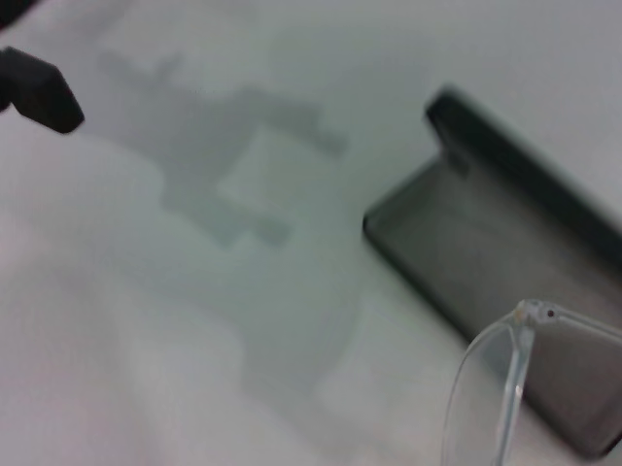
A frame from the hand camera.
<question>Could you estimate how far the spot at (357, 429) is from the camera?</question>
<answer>11.5 inches, roughly.</answer>
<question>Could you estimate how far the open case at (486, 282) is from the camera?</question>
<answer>12.6 inches, roughly.</answer>
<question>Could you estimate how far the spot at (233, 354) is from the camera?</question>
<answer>12.3 inches, roughly.</answer>
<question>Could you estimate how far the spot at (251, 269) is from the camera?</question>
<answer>13.2 inches, roughly.</answer>
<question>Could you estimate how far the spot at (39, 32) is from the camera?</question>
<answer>16.9 inches, roughly.</answer>
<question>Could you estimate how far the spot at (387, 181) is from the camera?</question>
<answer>14.2 inches, roughly.</answer>
